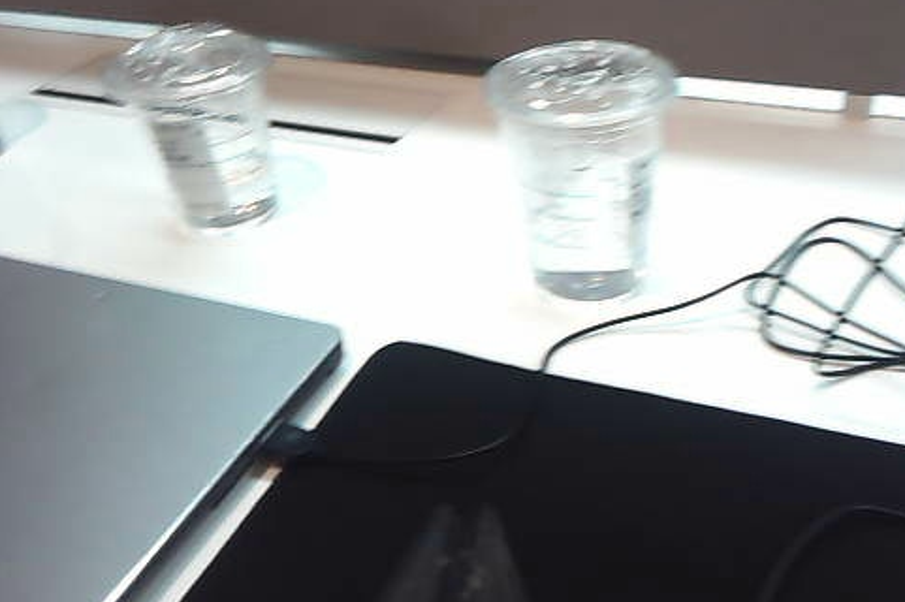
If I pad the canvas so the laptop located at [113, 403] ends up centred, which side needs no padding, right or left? Right.
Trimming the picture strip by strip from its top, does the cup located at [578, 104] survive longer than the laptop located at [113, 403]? No.
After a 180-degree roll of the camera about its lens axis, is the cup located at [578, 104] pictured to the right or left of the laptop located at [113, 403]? Left.
